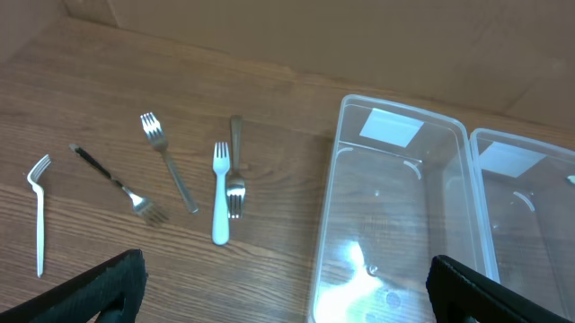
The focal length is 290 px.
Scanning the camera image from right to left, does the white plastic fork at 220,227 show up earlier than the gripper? no
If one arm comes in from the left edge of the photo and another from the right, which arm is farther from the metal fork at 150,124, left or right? right
